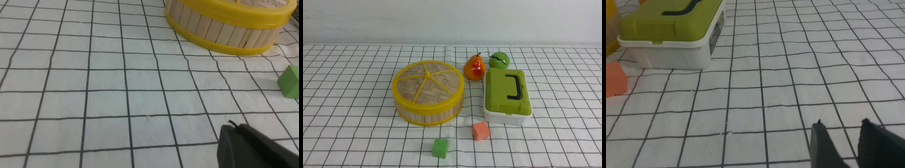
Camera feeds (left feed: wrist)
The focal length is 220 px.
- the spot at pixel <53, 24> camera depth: 0.358 meters
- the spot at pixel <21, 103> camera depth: 0.243 meters
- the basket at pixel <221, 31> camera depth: 0.351 meters
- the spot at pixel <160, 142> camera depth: 0.234 meters
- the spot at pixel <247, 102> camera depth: 0.298 meters
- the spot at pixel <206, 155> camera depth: 0.232 meters
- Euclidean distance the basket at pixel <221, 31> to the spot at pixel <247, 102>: 0.122 meters
